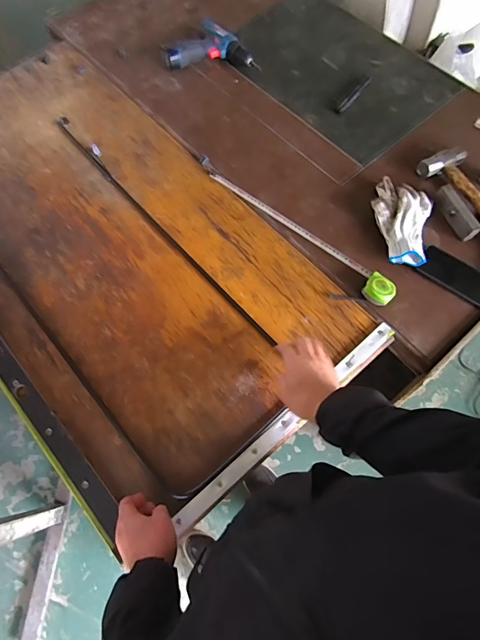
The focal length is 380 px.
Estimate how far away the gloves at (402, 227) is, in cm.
80.6
